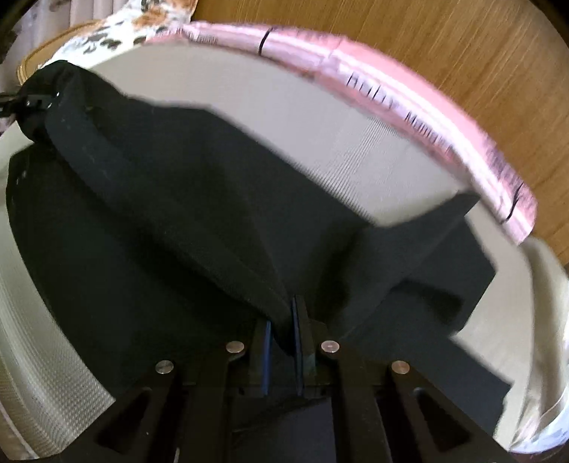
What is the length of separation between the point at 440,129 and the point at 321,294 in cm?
34.4

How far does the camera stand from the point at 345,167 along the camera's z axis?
0.250m

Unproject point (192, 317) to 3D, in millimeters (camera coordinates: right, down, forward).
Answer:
(-56, 51, 124)

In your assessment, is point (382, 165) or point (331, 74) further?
point (331, 74)

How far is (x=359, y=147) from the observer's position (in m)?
0.280

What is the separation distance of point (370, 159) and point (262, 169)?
0.521 feet

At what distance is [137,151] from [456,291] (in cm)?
33.3

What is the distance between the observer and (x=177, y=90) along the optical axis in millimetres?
269

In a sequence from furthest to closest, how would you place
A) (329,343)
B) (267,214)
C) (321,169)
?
(321,169), (267,214), (329,343)

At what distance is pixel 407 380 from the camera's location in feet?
0.167

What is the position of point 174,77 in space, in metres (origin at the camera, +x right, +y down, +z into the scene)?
(-0.183, -0.261, 0.292)

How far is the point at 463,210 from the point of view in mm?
240

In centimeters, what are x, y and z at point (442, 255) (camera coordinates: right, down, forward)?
(17.0, 2.3, 20.5)

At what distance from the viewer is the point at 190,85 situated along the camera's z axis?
0.919 ft

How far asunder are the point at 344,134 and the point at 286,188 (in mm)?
158

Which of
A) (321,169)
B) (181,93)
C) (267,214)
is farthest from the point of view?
(181,93)

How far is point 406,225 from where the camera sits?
7.75 inches

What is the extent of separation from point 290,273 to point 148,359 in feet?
0.365

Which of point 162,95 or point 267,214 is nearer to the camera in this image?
point 267,214

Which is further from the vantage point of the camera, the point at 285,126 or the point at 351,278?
the point at 285,126

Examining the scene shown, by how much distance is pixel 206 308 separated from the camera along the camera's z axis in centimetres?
12.7

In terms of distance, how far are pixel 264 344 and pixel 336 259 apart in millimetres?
103

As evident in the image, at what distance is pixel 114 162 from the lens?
0.140m
